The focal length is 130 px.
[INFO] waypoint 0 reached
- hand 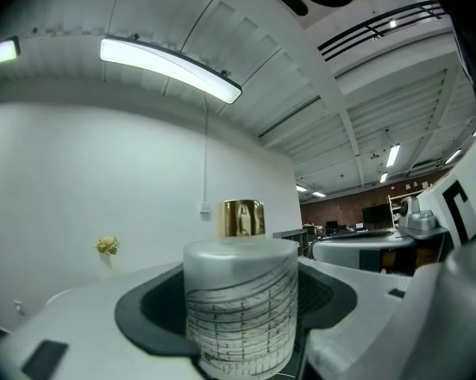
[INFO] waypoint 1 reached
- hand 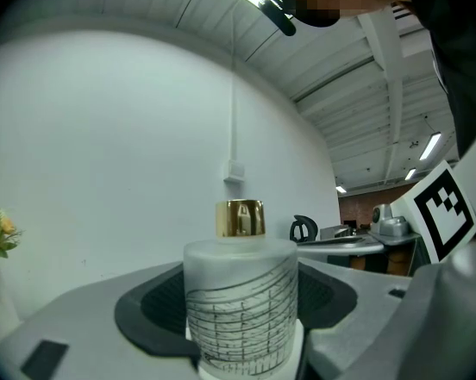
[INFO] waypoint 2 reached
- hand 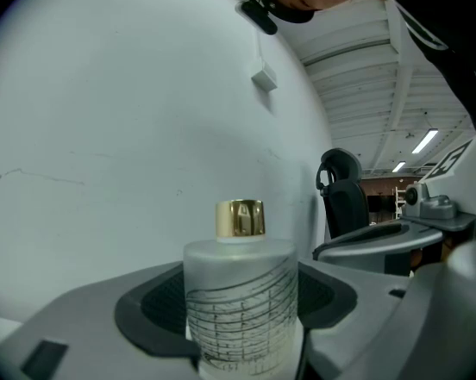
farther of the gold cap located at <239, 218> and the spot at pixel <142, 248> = The spot at pixel <142, 248>.
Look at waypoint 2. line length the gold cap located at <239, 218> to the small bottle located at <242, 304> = 4 cm.
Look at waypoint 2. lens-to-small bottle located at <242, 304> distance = 5 cm.
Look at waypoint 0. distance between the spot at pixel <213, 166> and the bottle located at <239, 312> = 141 cm.
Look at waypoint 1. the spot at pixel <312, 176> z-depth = 120 cm.
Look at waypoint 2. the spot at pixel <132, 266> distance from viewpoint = 12 cm.
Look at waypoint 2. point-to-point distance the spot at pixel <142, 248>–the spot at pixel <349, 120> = 322 cm.
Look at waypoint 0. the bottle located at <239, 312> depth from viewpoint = 6 cm.
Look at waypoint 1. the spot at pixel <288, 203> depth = 83 cm.
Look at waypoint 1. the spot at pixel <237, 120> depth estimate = 70 cm.
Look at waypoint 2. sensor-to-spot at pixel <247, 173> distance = 28 cm.
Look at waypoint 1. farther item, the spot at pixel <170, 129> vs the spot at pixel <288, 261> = The spot at pixel <170, 129>.
